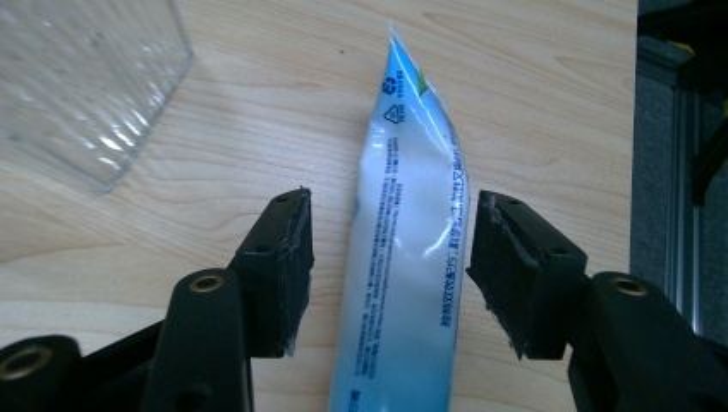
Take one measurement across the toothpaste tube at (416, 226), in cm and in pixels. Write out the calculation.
Real span: about 3.8 cm
Edge pixels: (354, 219), (464, 233)
Span in pixels = sqrt((464 - 354)^2 + (233 - 219)^2) = 111 px
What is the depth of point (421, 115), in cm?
13.2
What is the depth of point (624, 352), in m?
0.055
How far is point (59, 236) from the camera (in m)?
0.145
